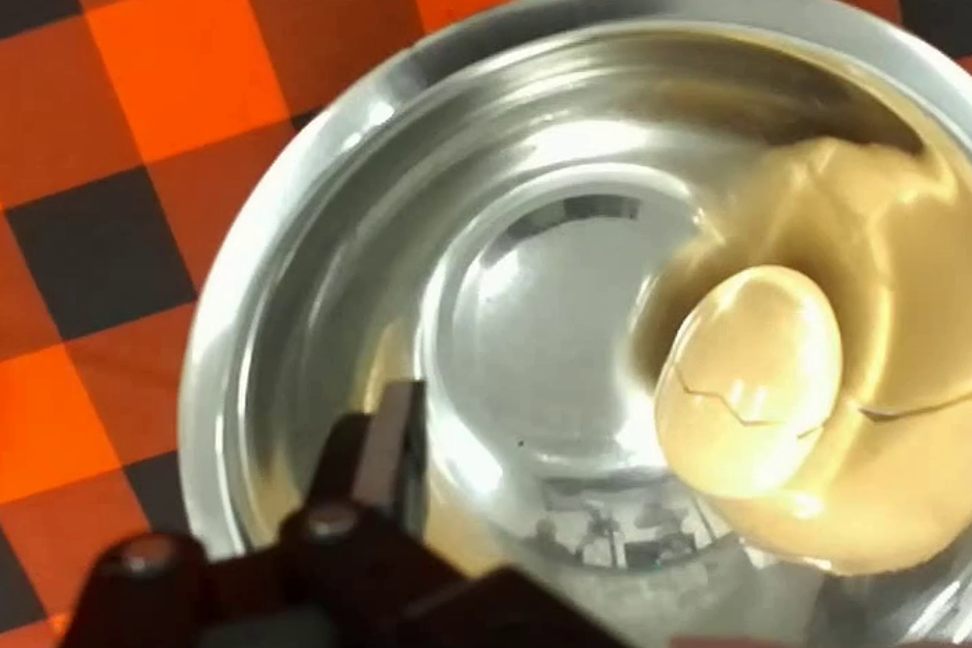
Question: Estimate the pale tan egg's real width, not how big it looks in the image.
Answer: ~4.7 centimeters.

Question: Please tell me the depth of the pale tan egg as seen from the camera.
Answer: ~27.2 centimeters.

